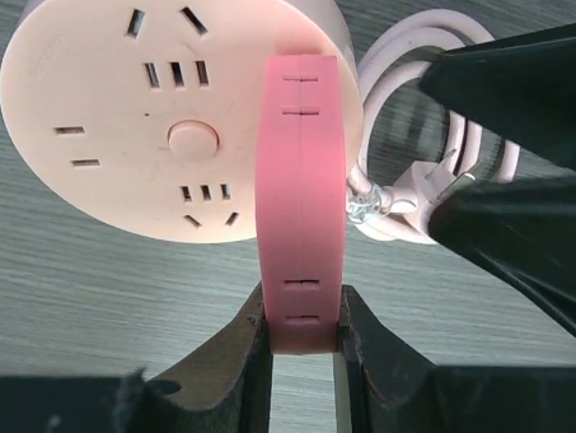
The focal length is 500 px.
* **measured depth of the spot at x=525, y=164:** 269 mm.
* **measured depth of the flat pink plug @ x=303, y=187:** 99 mm.
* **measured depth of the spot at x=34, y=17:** 118 mm.
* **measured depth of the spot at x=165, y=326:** 266 mm.
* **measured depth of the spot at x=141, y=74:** 130 mm.
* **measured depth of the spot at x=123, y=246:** 251 mm.
